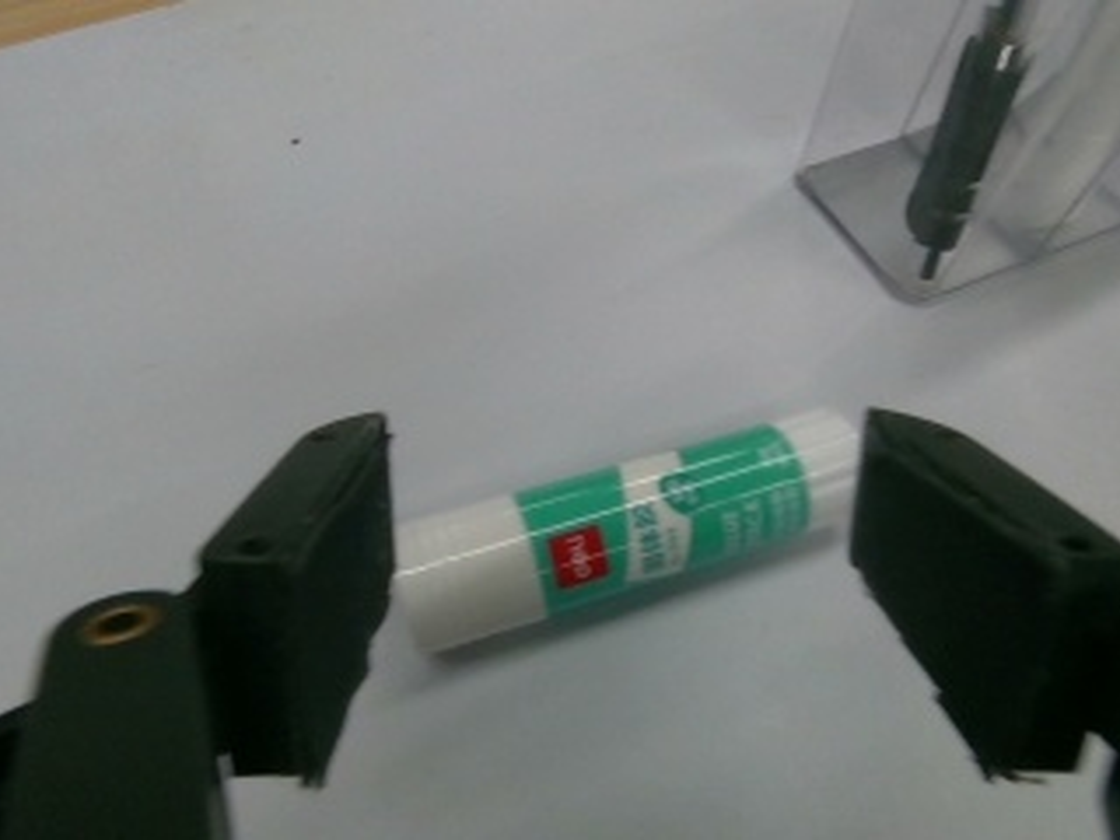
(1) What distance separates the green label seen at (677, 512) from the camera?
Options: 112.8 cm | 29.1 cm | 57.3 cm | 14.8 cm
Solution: 14.8 cm
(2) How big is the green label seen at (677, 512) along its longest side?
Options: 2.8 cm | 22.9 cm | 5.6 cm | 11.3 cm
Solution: 5.6 cm
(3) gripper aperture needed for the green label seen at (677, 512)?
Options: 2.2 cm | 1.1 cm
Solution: 2.2 cm
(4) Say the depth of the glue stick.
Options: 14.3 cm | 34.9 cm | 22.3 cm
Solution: 14.3 cm
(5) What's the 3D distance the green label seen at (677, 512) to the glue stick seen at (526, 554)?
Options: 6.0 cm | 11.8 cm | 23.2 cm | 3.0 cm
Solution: 3.0 cm
